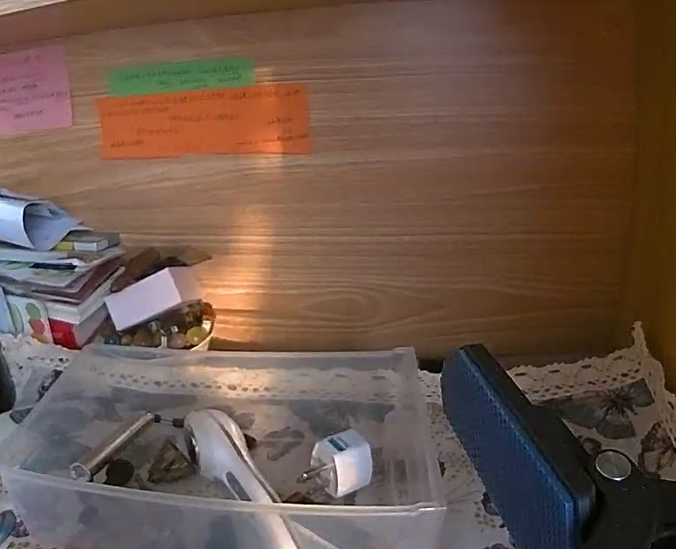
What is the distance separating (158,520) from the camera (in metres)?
0.259

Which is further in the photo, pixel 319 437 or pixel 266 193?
pixel 266 193

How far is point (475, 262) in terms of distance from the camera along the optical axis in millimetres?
495

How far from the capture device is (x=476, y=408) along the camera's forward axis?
0.103m

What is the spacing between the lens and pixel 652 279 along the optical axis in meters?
0.419

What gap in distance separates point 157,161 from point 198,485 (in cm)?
29.7

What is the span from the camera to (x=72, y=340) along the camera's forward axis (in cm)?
43.5

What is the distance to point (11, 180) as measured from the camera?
492 mm

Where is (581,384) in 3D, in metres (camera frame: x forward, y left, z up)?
(0.432, -0.216, -0.100)

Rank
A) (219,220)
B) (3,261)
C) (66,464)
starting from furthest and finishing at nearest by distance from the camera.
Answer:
(219,220) → (3,261) → (66,464)

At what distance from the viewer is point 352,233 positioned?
0.493m

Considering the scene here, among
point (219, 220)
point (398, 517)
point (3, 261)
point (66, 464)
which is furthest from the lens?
point (219, 220)

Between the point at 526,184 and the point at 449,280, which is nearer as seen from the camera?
the point at 526,184

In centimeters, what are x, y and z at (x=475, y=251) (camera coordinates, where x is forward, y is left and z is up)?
(49.1, -12.9, 1.9)

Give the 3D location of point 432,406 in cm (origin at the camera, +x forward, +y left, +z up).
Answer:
(44.0, -8.2, -11.0)

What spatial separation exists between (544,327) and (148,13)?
0.456 metres

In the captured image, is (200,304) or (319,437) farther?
(200,304)

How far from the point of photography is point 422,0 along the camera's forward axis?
0.408 m

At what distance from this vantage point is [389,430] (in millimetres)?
415

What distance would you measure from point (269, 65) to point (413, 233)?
0.645 ft

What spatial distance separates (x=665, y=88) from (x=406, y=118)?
23.3 centimetres

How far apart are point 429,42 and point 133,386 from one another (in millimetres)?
388

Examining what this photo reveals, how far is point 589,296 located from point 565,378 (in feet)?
0.329
